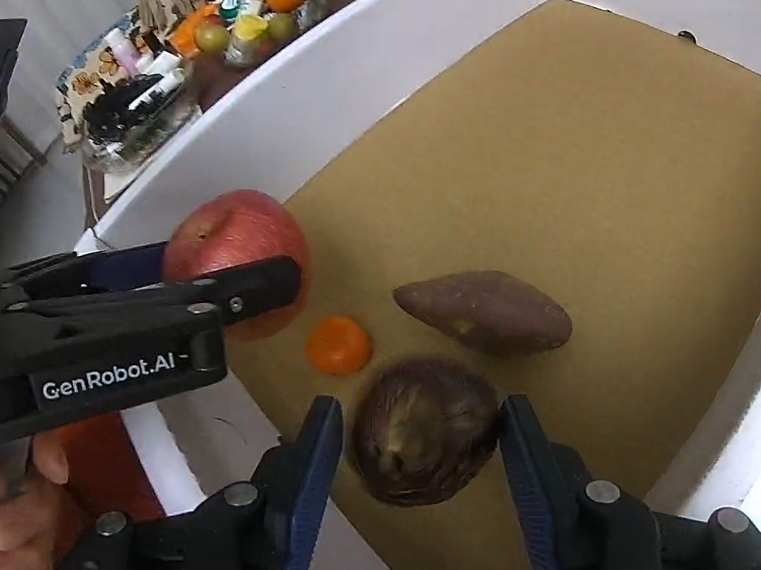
In a swap of the sweet potato and the small orange at pixel (340, 344), is the sweet potato's trip across the image toward the left or right?
Answer:
left
Which of the dark brown hairy fruit at pixel (426, 441) or the sweet potato would a wiper moving upward from the image's bottom border reach sooner?
Answer:
the dark brown hairy fruit
Relative to the small orange at pixel (340, 344), does the dark brown hairy fruit at pixel (426, 441) belong to the foreground or the background of the shot?
Answer:
the foreground
If the dark brown hairy fruit at pixel (426, 441) were perfectly sharp in this shot, would any blur on the sweet potato come from it being behind the focus or in front of the focus?
Answer:
behind the focus
To shift the view from the small orange at pixel (340, 344) toward the sweet potato, should the camera pan left or right?
Answer:
right
Going from the top of the image toward the bottom, which do you get to later: the sweet potato or the dark brown hairy fruit at pixel (426, 441)?
Answer:
the dark brown hairy fruit
